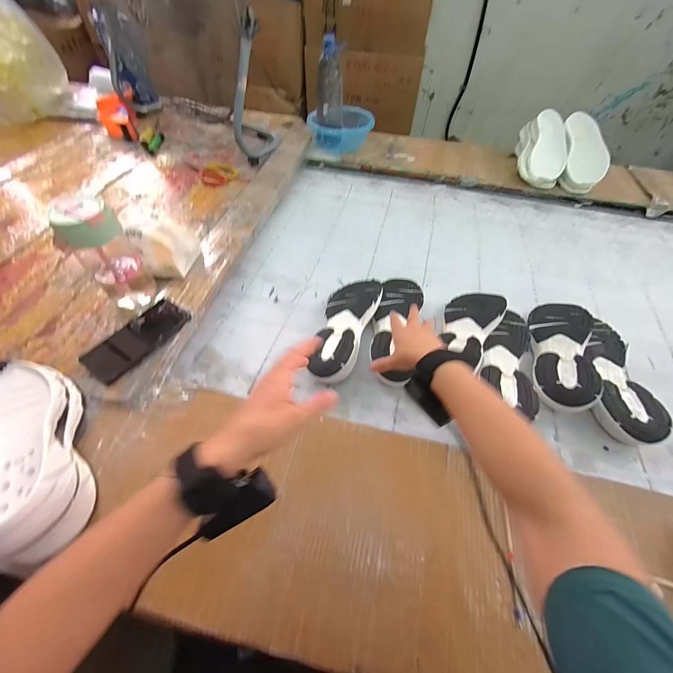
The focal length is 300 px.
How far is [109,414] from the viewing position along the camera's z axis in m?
0.45

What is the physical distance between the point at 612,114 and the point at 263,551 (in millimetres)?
2576

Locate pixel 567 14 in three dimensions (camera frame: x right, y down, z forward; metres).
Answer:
(1.117, -1.557, 1.444)

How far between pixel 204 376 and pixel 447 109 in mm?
2210

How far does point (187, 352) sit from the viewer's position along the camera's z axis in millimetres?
563

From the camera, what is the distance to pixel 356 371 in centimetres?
53.7

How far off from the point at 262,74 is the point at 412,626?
222.2 cm

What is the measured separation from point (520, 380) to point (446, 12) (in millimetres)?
2093

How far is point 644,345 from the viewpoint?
61.8cm

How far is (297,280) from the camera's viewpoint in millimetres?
689

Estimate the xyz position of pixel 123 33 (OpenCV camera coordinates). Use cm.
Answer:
(-66.1, -94.2, 92.7)

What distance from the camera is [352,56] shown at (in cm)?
154.8

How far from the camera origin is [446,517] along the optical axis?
1.286ft

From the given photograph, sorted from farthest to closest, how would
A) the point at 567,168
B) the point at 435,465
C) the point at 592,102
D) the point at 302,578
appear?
the point at 592,102, the point at 567,168, the point at 435,465, the point at 302,578

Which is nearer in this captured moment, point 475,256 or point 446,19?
point 475,256

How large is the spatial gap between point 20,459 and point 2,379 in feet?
0.51

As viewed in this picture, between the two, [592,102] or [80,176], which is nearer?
[80,176]

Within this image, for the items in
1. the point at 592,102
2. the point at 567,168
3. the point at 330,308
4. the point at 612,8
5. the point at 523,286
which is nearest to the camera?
the point at 330,308

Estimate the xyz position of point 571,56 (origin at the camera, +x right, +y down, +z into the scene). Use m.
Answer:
(1.213, -1.445, 1.540)

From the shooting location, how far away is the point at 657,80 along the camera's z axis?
152.1 centimetres

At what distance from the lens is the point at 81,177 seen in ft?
2.74

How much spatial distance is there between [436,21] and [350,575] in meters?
2.39

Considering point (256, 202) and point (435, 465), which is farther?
point (256, 202)
